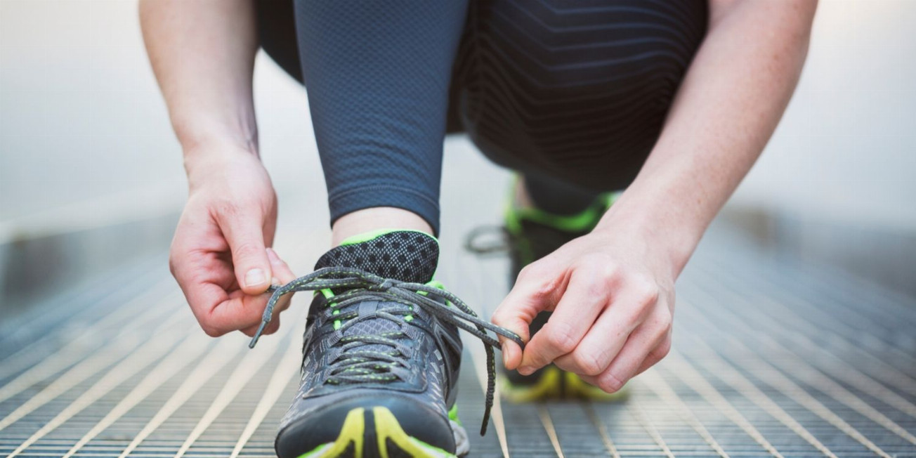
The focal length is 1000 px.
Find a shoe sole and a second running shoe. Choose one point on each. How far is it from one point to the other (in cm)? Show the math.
Shoe sole: at (557, 388), depth ≈ 85.8 cm
Second running shoe: at (527, 250), depth ≈ 96.5 cm
Offset across the image ≈ 11.8 cm
Depth offset = 96.5 − 85.8 = 10.7 cm
Straight-line distance = √(offset across the image² + depth offset²) = √(11.8² + 10.7²) = 15.9 cm
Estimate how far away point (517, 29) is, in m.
0.68
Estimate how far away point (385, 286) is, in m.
0.56
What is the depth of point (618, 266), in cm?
51.3
